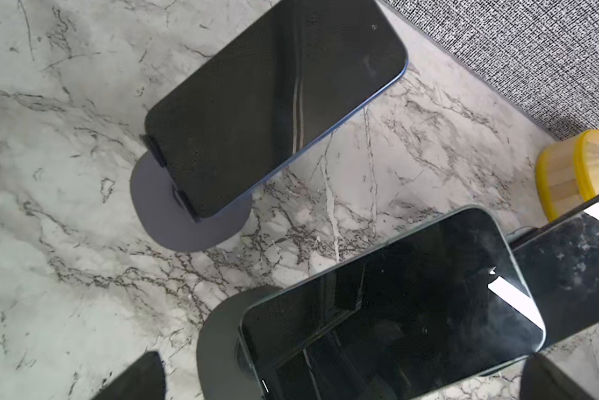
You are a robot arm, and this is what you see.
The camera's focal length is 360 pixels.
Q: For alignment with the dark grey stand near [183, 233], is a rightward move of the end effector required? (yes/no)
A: No
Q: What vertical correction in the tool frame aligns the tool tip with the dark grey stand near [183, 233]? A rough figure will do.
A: 0.07 m down
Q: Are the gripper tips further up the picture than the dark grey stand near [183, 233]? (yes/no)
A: No
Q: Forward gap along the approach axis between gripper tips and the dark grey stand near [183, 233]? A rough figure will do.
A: 0.14 m
